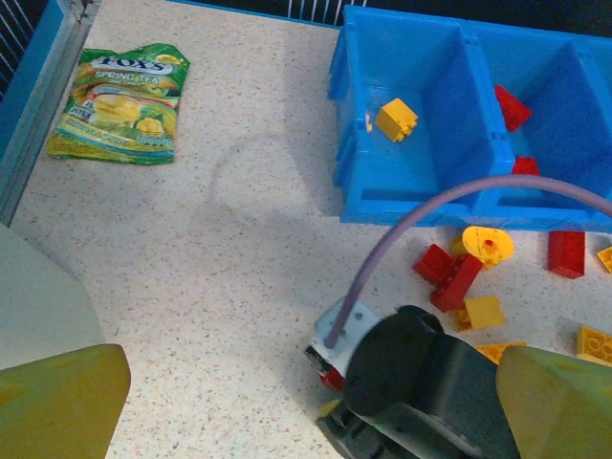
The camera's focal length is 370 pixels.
<question>If the image were cropped to keep only x < width / 2, would the part of the blue tray at (443, 64) be cut out?</question>
<answer>yes</answer>
<question>If the picture were gradually cropped from its left side, which of the yellow block at (396, 120) or the red lego at (566, 244) would survive longer?</question>
<answer>the red lego</answer>
<question>If the yellow block at (396, 120) were slid straight toward the green packet at (120, 114), would it move left or right across the image?</question>
<answer>left</answer>
<question>With scissors working up from the picture's bottom, which of the red lego at (566, 244) or the green packet at (120, 114) do they reach first?</question>
<answer>the red lego</answer>
<question>Which side of the green packet at (120, 114) needs a block so the red lego at (566, 244) can't slide sideways into it, left or right, from the camera's view?</question>
<answer>right</answer>
